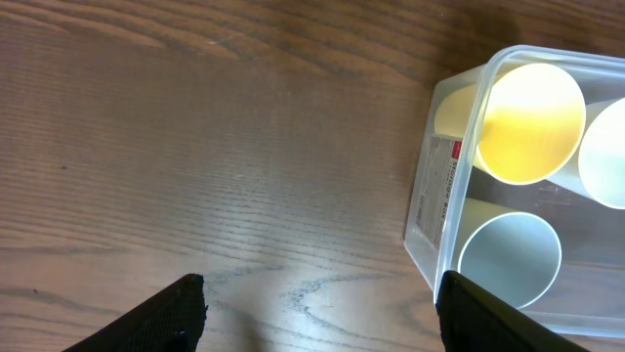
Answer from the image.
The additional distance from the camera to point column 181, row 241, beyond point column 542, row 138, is 3 inches.
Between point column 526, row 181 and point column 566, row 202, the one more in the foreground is point column 526, row 181.
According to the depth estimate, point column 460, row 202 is 8 inches from the camera.
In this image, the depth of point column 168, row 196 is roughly 11 inches.
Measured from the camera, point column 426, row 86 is 11 inches away.
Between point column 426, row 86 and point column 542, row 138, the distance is 4 inches.
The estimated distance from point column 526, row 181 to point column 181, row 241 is 11 inches.
